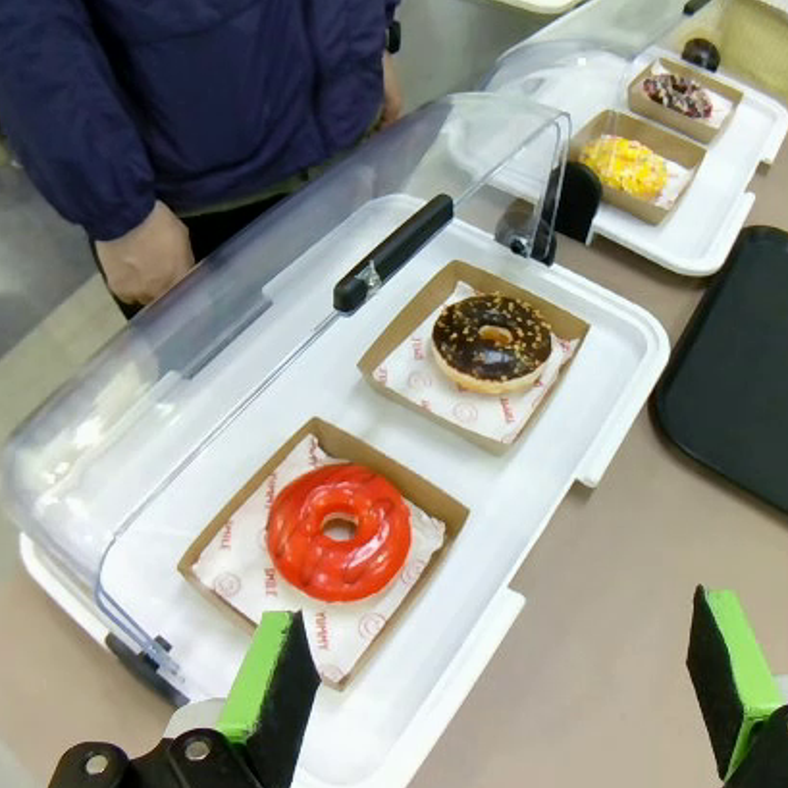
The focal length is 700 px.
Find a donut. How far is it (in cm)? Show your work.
Pixel: (328, 569)
Edge pixels: (266, 532), (409, 532)
Size in pixels = 409 − 266 = 143 px
True size ≈ 8.9 cm
Distance = focal length × true size ÷ size in pixels = 700 × 8.9 ÷ 143 = 43.6 cm
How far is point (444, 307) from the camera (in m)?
0.571
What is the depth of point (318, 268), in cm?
35.5
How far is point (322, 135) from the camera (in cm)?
68.6
